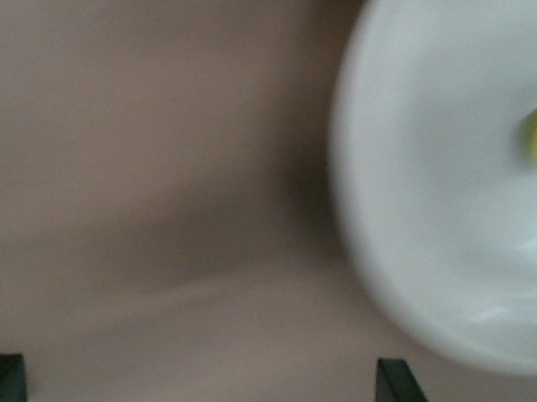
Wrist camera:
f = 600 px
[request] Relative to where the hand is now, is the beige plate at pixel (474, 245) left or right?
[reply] Hmm, right.
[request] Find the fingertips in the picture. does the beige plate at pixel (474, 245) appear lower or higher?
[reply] In the picture, the beige plate at pixel (474, 245) appears higher than the fingertips.
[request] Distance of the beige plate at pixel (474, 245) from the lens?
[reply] 21.7 cm, roughly.
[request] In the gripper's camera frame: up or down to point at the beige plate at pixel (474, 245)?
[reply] Move up in the image.
